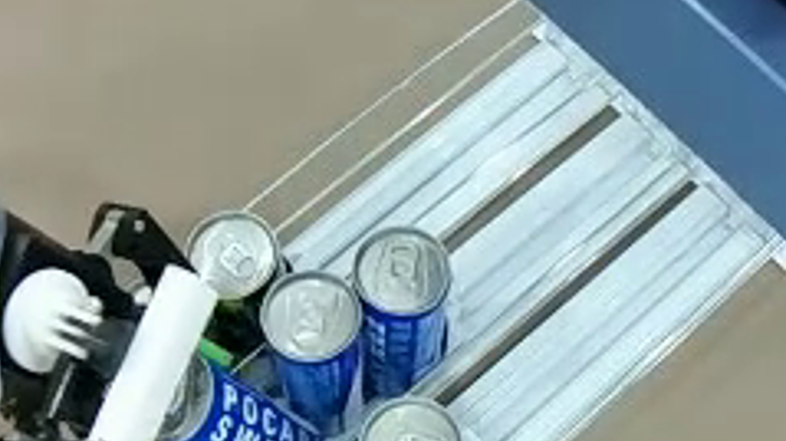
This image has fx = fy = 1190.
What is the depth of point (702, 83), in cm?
49.0
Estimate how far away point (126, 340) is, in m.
0.414
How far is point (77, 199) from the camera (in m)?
0.775
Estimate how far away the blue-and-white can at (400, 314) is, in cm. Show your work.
Actual size ≈ 4.3 cm
Opposite edges: (363, 314), (445, 314)
Apparent size = 445 − 363 = 82 px
Depth = focal length × actual size ÷ apparent size = 1190 × 4.3 ÷ 82 = 62.4 cm
